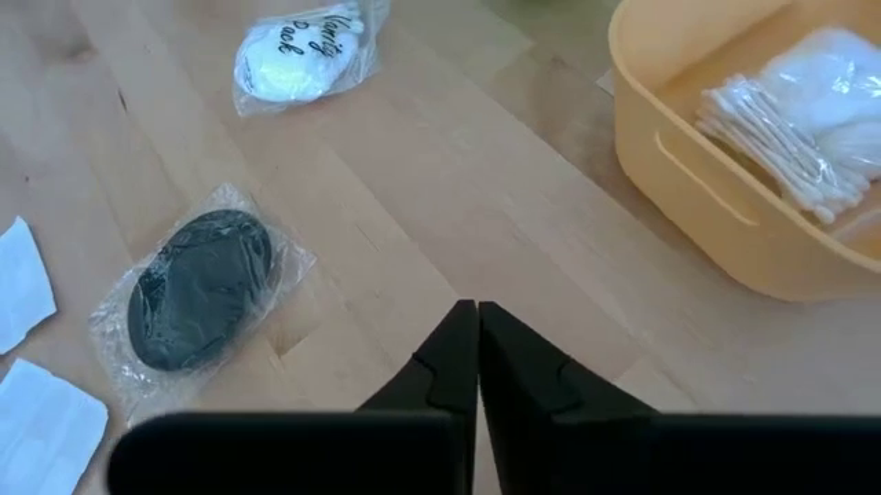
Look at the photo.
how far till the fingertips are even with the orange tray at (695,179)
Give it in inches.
The orange tray at (695,179) is 2.8in ahead.
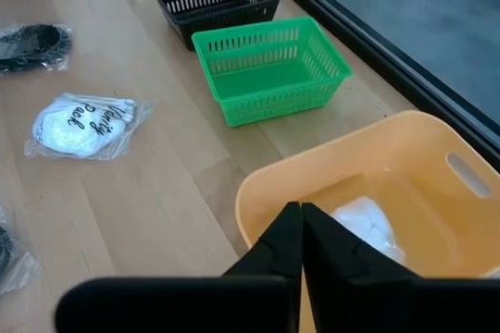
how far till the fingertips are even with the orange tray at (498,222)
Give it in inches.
The orange tray at (498,222) is 4.6in ahead.
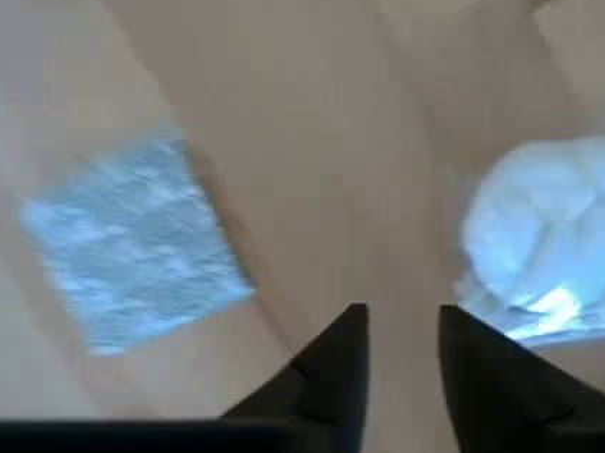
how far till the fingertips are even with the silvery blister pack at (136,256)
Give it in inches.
The silvery blister pack at (136,256) is 4.0in ahead.
